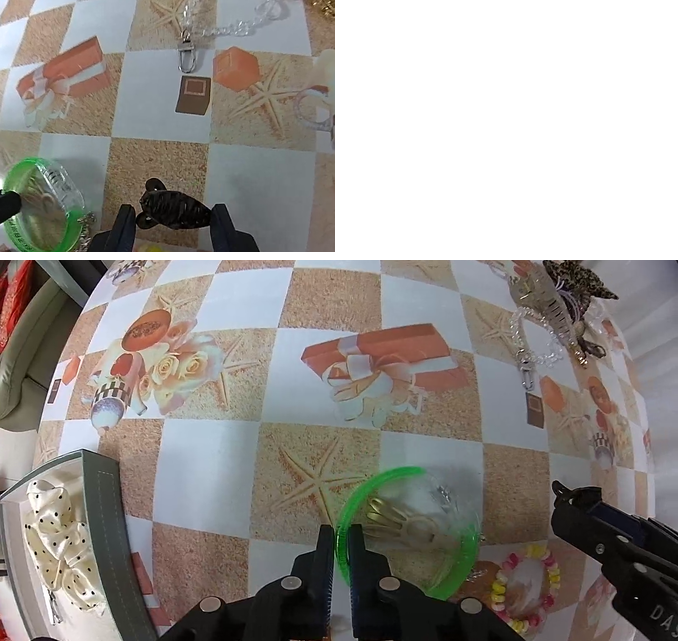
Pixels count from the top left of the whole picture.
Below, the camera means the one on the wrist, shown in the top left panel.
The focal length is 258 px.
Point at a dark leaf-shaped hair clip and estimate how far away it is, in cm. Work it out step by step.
Pixel: (172, 207)
Opposite edges: (139, 203), (204, 204)
Apparent size = √((204 - 139)² + (204 - 203)²) = 65 px
Physical size ≈ 3.2 cm
Depth = focal length · physical size / apparent size = 258 · 3.2 / 65 = 12.7 cm
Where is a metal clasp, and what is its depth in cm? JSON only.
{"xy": [186, 48], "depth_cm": 16.6}
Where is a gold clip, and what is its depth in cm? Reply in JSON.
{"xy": [329, 2], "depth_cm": 14.4}
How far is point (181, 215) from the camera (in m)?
0.123
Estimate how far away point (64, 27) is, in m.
0.204
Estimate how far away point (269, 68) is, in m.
0.152
